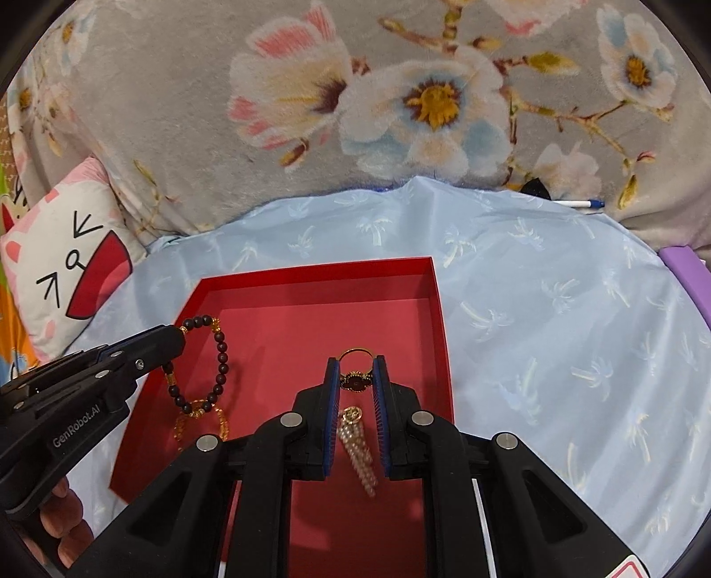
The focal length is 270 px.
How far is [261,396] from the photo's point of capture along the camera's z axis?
21.2 cm

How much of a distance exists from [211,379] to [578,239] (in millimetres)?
419

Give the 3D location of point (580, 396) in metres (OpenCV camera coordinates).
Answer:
(0.180, 0.079, 0.157)

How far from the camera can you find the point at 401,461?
6.5cm

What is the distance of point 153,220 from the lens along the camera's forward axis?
1.452ft

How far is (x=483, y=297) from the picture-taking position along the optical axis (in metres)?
0.238

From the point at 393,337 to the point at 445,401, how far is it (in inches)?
3.46

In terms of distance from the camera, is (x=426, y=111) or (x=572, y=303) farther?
(x=426, y=111)

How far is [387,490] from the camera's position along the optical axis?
0.147m

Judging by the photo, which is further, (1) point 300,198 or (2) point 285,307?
(1) point 300,198

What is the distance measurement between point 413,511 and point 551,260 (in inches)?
10.26

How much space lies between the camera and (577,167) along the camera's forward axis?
0.262 m

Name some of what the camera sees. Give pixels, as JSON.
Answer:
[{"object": "pink pearl strand", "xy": [360, 454]}]

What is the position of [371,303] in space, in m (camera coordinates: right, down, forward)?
(0.013, 0.005, 0.263)

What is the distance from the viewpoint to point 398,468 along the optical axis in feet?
0.212

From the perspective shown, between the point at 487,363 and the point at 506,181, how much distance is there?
28.4cm

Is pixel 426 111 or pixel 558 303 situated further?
pixel 426 111

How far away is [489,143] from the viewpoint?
28.6 centimetres
